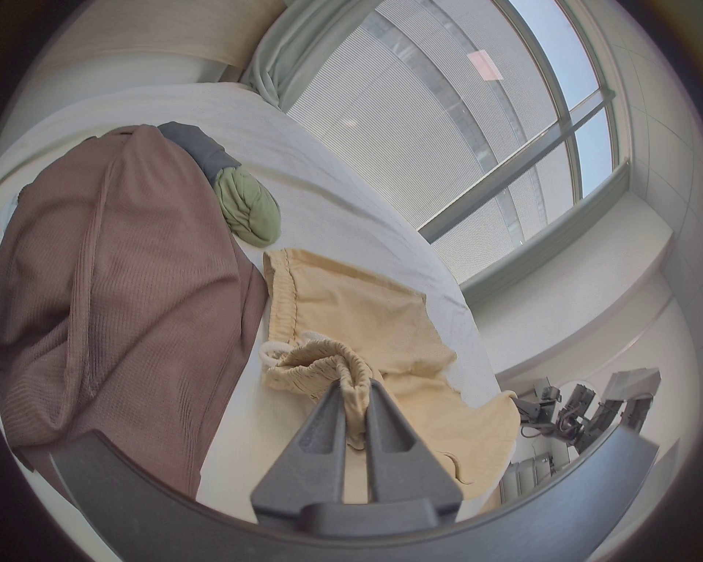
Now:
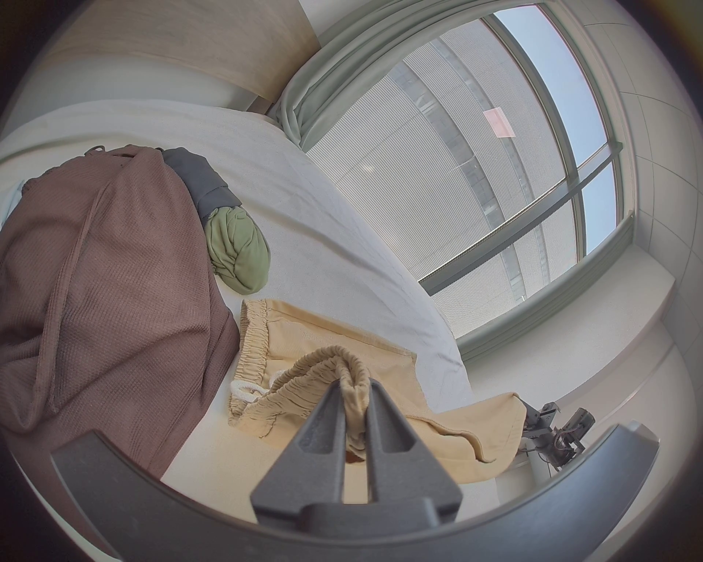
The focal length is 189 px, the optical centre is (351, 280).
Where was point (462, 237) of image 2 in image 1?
[457, 182]
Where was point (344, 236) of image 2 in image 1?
[341, 189]
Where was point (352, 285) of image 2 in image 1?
[357, 233]
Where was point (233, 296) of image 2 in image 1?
[252, 250]
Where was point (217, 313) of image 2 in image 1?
[242, 264]
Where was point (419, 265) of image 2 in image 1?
[417, 214]
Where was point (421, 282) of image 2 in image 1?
[420, 231]
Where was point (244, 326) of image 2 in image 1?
[269, 275]
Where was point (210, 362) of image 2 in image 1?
[245, 309]
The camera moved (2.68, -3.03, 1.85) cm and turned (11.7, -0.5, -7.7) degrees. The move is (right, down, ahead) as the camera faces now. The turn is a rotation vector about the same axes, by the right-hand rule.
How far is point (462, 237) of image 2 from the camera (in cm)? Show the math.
Same point in image 1: (457, 182)
Lens distortion: too large to triangulate
Depth by eye ≈ 128.5 cm
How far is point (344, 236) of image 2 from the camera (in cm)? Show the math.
Same point in image 1: (341, 189)
Lens distortion: small
Corrected for the turn = (341, 189) rotated by (-11.7, 0.5, 7.7) degrees = (352, 232)
Parallax in x = 352 - 344 = 8 px, too small to triangulate
Depth by eye ≈ 63.0 cm
